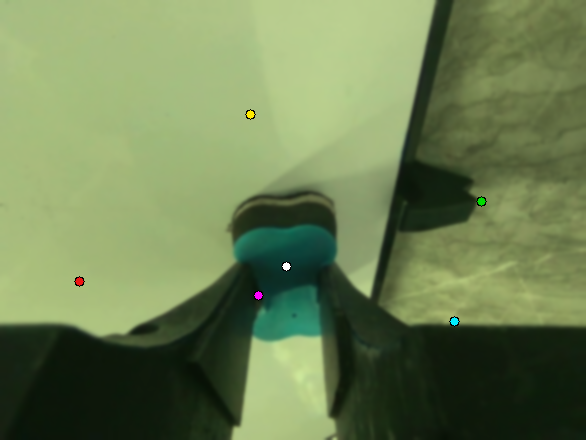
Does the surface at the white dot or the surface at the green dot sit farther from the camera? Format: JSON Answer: {"estimate": "surface at the green dot"}
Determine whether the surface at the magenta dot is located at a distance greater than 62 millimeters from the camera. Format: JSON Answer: {"estimate": true}
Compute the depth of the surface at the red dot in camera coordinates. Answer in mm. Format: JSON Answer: {"estimate_mm": 152}
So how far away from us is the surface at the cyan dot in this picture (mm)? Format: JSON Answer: {"estimate_mm": 210}
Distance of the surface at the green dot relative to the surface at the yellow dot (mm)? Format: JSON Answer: {"estimate_mm": 108}
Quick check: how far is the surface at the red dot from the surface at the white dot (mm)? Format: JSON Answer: {"estimate_mm": 92}
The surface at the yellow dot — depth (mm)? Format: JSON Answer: {"estimate_mm": 118}
